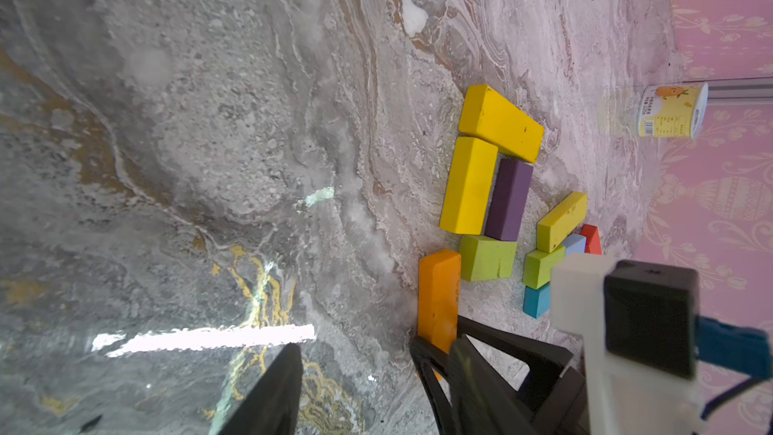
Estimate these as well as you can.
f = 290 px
Input: In order to align with the short yellow block at [567, 215], should the arm translate left or right?
Output: right
Input: What's the distance from the claw tips to the long yellow block at [494, 121] (cm)?
Output: 16.1
Input: How far away does the short yellow block at [567, 215] sit from the point where this was shot (cm)?
Output: 31.0
Input: side-to-side offset of the purple block at [511, 188] from fingertips
Answer in cm.
Output: right by 10.7
Input: From the wrist camera, does the lime green block at [488, 255] show up left or right of the gripper?
Output: right
Input: How far forward of the tool tip is the purple block at [511, 188], along the tool axis (cm)?
Output: 14.4
